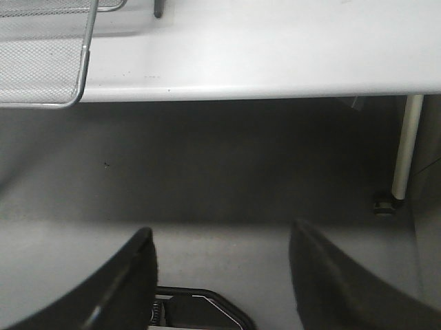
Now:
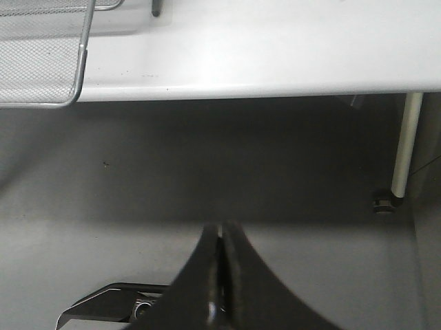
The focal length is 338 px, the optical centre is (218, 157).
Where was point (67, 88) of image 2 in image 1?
[70, 88]
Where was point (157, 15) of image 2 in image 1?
[159, 16]
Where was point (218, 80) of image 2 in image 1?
[219, 81]
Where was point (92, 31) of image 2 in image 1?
[95, 32]
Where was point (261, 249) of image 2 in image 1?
[261, 250]
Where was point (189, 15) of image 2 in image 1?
[191, 17]
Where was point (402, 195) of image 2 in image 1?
[402, 197]
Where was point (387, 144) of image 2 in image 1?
[387, 146]
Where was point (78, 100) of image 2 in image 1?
[81, 100]
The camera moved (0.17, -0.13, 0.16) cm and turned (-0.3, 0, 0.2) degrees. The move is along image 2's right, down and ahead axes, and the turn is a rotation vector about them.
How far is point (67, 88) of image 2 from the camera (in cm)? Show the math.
In image 1: (70, 88)
Lens distortion: small
With the camera's turn undone = (70, 88) rotated by (0.3, 0, -0.2) degrees = (70, 87)
Shift in x = 70 - 67 = 3 px, too small to triangulate
Depth by eye ≈ 43.8 cm
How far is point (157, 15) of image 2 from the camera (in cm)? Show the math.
In image 1: (159, 16)
Lens distortion: small
With the camera's turn undone = (159, 16) rotated by (0.3, 0, -0.2) degrees = (158, 14)
Shift in x = 158 - 157 = 1 px, too small to triangulate
Depth by eye ≈ 45.8 cm
